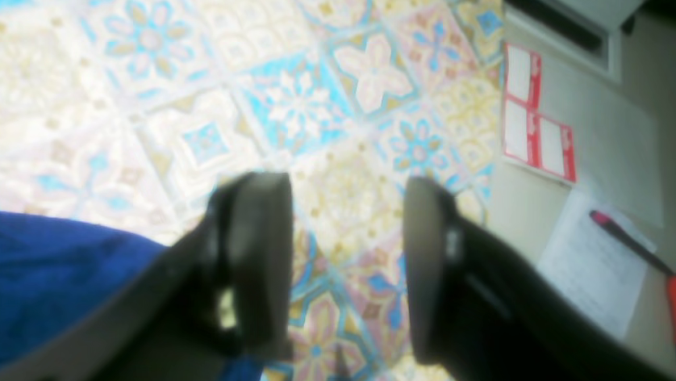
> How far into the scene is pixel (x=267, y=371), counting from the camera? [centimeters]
Approximately 30.0 cm
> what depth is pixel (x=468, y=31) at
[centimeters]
Approximately 50.3 cm
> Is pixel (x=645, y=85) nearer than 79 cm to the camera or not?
Yes
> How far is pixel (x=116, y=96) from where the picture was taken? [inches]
Approximately 12.6 in
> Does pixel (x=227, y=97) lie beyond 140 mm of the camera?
Yes
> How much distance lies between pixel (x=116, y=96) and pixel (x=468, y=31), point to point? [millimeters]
Approximately 368 mm
